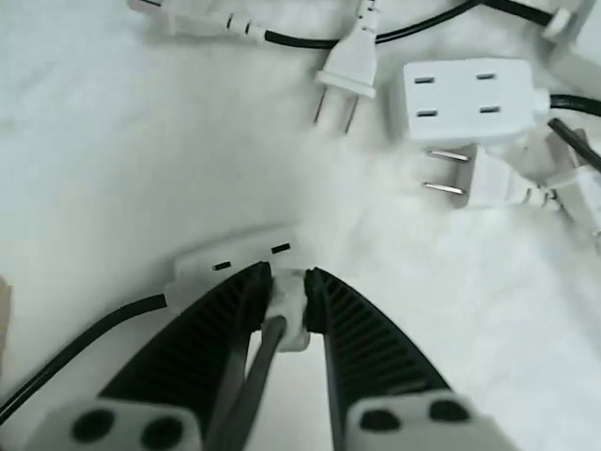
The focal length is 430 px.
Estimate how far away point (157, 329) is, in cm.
16.7
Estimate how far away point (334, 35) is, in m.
0.171
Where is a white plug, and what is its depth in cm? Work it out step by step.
Location: (485, 101)
Edges: (390, 106), (548, 97)
Apparent size = √((548 − 390)² + (106 − 97)²) = 158 px
Actual size ≈ 5.7 cm
Distance from the camera = focal length × actual size ÷ apparent size = 430 × 5.7 ÷ 158 = 15.5 cm
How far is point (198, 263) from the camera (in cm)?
16.5
